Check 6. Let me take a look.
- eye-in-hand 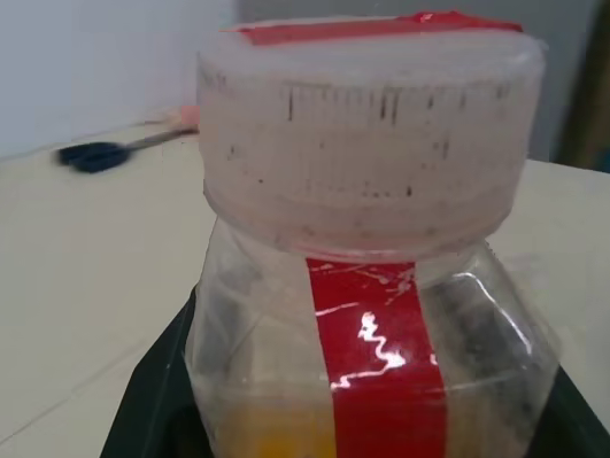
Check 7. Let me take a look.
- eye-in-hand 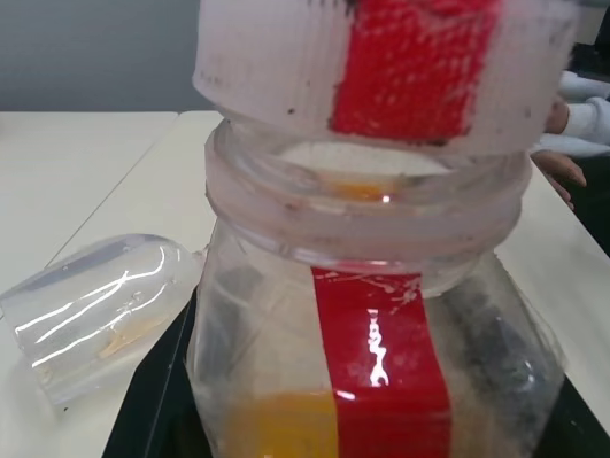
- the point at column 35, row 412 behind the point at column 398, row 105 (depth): 15 centimetres
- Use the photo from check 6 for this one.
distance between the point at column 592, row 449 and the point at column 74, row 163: 64 centimetres
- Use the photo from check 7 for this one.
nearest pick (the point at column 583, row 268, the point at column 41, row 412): the point at column 41, row 412
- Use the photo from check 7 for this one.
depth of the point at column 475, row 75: 7 centimetres
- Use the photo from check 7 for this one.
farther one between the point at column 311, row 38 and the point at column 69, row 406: the point at column 69, row 406
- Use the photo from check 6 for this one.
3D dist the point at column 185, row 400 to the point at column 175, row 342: 1 centimetre
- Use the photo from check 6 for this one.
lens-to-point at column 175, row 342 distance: 7 centimetres
